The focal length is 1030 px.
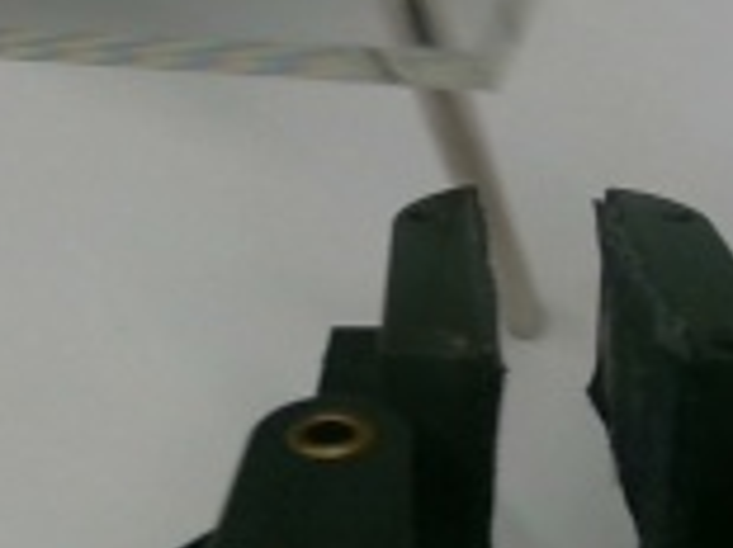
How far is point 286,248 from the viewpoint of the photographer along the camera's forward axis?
15.8 centimetres

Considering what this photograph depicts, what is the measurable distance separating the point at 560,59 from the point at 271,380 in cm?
7.5

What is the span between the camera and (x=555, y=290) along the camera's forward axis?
0.480 feet

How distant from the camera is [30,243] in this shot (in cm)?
16.5

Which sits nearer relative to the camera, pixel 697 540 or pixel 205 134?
pixel 697 540

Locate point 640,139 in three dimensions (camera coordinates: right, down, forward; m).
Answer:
(0.044, -0.022, 0.161)

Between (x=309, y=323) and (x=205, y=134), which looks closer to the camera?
(x=309, y=323)

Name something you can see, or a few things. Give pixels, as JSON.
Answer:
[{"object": "thin silver metal pin", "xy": [465, 129]}]

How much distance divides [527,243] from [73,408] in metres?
0.069

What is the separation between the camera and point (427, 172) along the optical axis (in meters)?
0.163

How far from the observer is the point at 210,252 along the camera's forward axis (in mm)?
159

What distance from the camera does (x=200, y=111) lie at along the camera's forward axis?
177 mm

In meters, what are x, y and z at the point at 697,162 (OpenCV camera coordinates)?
(0.052, -0.017, 0.156)

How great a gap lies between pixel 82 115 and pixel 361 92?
48 millimetres

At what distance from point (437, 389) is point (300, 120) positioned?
10.4 cm

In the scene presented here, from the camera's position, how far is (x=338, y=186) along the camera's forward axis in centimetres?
16.3

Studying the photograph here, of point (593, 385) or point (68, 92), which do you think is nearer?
point (593, 385)

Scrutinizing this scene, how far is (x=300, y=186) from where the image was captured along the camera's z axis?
0.164 metres
